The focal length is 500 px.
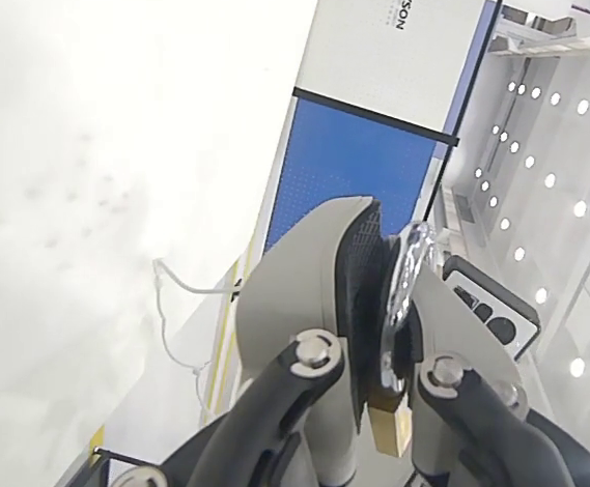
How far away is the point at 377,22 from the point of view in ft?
9.212

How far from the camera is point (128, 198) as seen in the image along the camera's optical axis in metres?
0.325

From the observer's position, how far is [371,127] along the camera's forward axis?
10.022ft

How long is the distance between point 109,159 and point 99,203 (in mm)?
25

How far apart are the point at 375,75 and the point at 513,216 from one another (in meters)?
10.670

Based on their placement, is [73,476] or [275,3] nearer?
[275,3]

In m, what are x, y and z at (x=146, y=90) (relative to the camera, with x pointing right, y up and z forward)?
(-0.083, 0.087, 0.301)

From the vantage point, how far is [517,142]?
12337 millimetres

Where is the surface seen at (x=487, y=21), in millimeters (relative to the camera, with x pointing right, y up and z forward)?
(1075, 1265, 2652)

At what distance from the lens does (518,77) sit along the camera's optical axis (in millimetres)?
12118

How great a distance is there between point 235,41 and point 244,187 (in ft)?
0.758

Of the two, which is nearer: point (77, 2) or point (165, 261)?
point (77, 2)

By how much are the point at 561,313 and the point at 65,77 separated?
11.549 metres

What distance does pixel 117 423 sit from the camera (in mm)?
2427

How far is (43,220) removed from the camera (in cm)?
25.3

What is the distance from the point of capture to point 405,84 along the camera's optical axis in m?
2.897

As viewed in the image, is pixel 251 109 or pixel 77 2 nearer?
pixel 77 2
